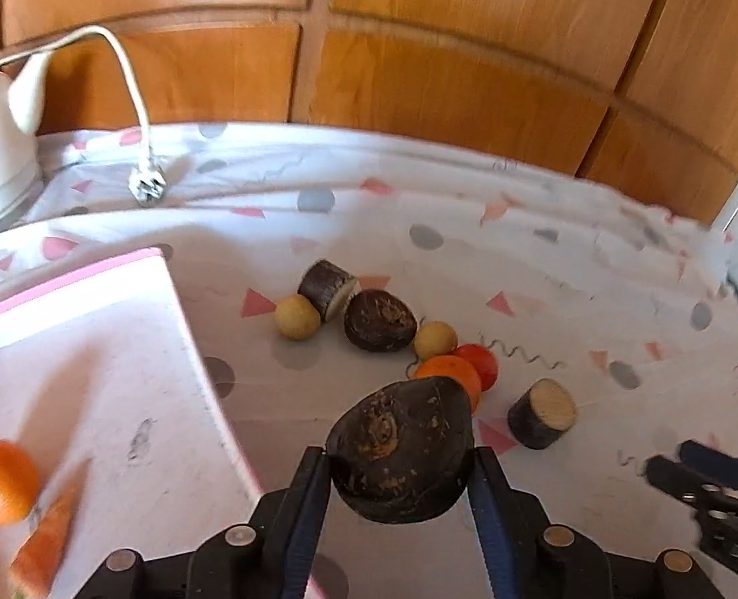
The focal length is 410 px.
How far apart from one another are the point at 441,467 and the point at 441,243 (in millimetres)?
267

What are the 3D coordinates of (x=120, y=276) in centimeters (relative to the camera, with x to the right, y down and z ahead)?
(-15.7, -1.9, 22.6)

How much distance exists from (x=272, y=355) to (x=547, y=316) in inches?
8.63

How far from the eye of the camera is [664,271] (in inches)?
16.31

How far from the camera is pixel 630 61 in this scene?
1.277ft

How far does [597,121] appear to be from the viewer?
0.45 meters

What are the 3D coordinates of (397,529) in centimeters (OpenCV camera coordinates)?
(1.2, 10.7, 17.1)

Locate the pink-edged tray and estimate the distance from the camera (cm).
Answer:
(145,363), 20.5 cm

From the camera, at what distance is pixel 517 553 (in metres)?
0.06

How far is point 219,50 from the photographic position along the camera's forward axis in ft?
1.15

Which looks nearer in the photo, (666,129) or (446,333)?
(446,333)

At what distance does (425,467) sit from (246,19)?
1.411 feet

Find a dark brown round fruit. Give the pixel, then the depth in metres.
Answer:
(401,452), 0.104 metres

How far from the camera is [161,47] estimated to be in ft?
1.08

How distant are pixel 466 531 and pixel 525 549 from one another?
129 mm

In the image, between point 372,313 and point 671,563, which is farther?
point 372,313

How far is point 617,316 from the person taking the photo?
1.121 ft

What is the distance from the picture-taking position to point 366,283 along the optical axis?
0.970ft

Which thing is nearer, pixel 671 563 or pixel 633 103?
pixel 671 563
